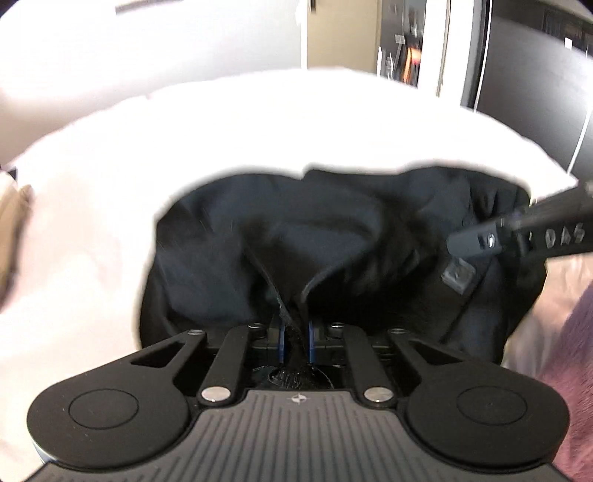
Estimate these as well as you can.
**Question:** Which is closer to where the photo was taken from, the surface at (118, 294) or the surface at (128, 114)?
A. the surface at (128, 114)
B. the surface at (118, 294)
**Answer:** B

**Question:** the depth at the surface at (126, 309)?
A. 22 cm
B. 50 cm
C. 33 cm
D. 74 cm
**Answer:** A

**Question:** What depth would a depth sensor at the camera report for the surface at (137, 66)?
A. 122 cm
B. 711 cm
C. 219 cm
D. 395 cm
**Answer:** A

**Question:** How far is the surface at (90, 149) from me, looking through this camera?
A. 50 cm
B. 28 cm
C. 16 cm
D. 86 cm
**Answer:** A

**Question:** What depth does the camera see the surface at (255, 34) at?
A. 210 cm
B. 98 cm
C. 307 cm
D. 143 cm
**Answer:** D

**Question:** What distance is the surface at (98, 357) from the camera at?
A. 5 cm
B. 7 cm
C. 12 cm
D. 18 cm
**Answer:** D

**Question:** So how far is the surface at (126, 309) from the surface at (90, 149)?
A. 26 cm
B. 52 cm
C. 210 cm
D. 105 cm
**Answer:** B

